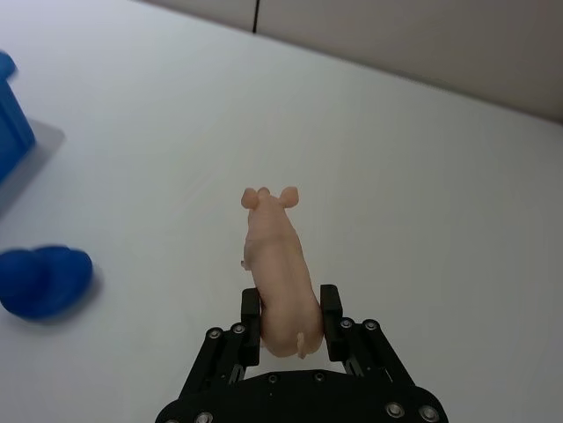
(1) Looking at this photo, would you say the spot at (x=120, y=71) is nearer to the camera than the spot at (x=100, y=166)?
Solution: no
(2) What's the depth to the spot at (x=81, y=181)? Report lengths in centimeters.
Solution: approx. 26.9 cm
(3) Need depth of the spot at (x=118, y=378) from the camera. Report lengths in centimeters.
Solution: approx. 19.9 cm
(4) am i right that the spot at (x=375, y=271) is further from camera than the spot at (x=261, y=89)
Solution: no
(5) Tell me the distance from the camera to the spot at (x=250, y=95). Report lengths in centimeters.
Solution: approx. 36.4 cm
(6) Tell me how far it is between the spot at (x=100, y=166) and the spot at (x=261, y=89). Report lengths in centimeters.
Solution: approx. 18.3 cm
